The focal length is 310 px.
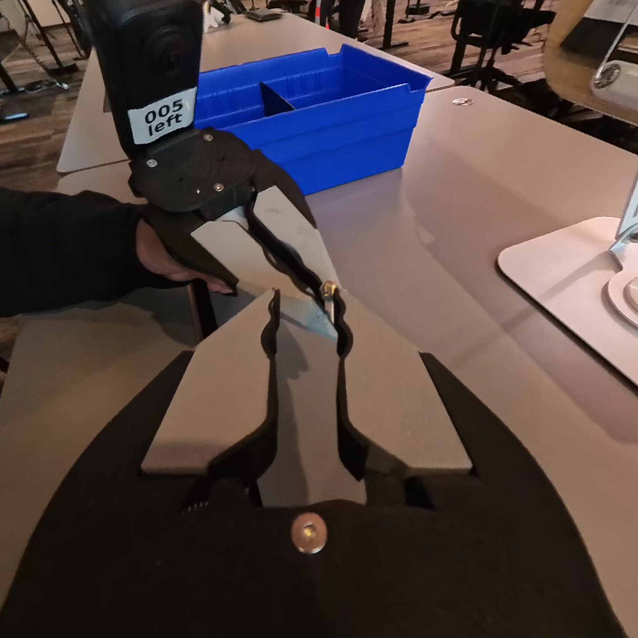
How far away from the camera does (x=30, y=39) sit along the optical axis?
14.156 ft

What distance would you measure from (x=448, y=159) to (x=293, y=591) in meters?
0.517

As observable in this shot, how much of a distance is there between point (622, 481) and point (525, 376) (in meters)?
0.076

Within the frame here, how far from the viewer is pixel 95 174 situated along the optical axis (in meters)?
0.473

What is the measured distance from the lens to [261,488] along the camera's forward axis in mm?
194

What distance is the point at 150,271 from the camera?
0.267m

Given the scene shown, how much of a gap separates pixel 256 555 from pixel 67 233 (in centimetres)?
31.6

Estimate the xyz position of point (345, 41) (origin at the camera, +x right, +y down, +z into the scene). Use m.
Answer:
(0.074, -0.802, 0.905)

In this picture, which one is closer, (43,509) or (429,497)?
(429,497)

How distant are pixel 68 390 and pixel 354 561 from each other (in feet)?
0.936

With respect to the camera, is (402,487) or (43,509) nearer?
(402,487)

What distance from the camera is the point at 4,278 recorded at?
0.268 metres

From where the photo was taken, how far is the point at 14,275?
26.7cm

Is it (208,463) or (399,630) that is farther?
(208,463)

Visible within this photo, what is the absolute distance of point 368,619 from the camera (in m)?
0.041

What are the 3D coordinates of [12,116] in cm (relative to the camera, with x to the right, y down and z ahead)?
(-295.3, -194.0, 286.4)

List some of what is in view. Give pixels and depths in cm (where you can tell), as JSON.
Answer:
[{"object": "blue divided bin", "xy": [314, 120], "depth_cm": 32.8}, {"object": "bolt", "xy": [327, 295]}]

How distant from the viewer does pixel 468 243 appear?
333 millimetres
